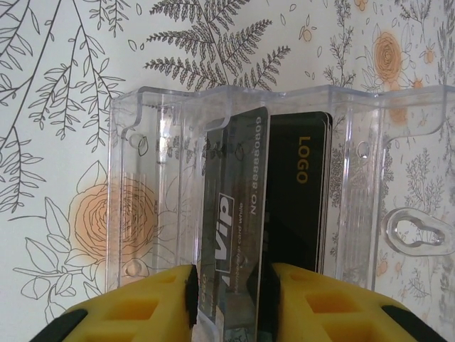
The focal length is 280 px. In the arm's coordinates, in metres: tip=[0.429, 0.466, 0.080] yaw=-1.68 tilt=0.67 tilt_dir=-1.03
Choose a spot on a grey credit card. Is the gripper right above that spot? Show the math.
Grey credit card: at (234, 206)
Where the gripper would land: (233, 276)
Offset right in the image ≈ -0.002 m
Offset up in the image ≈ 0.025 m
Image right, in the arm's axes = (cos(yaw), sin(yaw)) = (cos(-1.68), sin(-1.68)) = (-0.109, -0.994)
Image up, in the arm's axes = (-sin(yaw), cos(yaw)) = (0.994, -0.109)
Move = offset right · image right + offset up · image up = -0.002 · (-0.109, -0.994) + 0.025 · (0.994, -0.109) = (0.025, -0.001) m
Target = tip + move = (0.429, 0.466) + (0.025, -0.001) = (0.454, 0.465) m
Distance to move = √(0.025² + (-0.001)²) = 0.025 m
Lined up (within 0.02 m)? 0.025 ≥ 0.02, so no
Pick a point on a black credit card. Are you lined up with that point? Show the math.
Black credit card: at (305, 192)
Where the gripper would land: (233, 276)
Offset right in the image ≈ 0.023 m
Offset up in the image ≈ 0.028 m
Image right, in the arm's axes = (cos(yaw), sin(yaw)) = (cos(-1.68), sin(-1.68)) = (-0.109, -0.994)
Image up, in the arm's axes = (-sin(yaw), cos(yaw)) = (0.994, -0.109)
Move = offset right · image right + offset up · image up = 0.023 · (-0.109, -0.994) + 0.028 · (0.994, -0.109) = (0.025, -0.026) m
Target = tip + move = (0.429, 0.466) + (0.025, -0.026) = (0.454, 0.440) m
Distance to move = √(0.025² + (-0.026)²) = 0.036 m
Lined up (within 0.02 m)? 0.036 ≥ 0.02, so no
